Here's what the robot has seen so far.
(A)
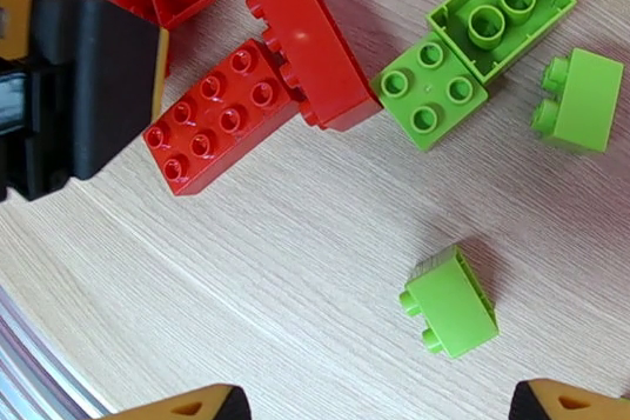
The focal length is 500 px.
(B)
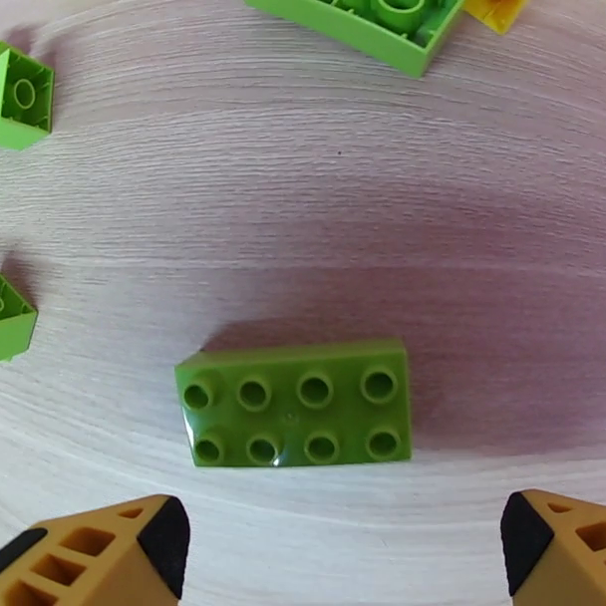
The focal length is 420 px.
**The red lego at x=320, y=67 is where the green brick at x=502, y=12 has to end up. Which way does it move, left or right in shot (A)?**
left

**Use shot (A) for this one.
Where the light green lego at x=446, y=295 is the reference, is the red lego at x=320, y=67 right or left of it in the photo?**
left

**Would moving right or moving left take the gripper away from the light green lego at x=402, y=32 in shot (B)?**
left

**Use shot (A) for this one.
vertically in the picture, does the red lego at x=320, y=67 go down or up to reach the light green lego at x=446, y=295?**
down

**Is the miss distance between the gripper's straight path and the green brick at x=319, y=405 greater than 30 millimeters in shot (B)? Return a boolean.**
false

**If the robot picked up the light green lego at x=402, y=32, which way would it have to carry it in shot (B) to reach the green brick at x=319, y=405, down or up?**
down

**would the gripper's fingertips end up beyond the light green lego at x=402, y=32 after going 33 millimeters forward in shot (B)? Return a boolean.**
false

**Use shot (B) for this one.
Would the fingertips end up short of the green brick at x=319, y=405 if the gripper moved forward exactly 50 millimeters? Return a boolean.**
false

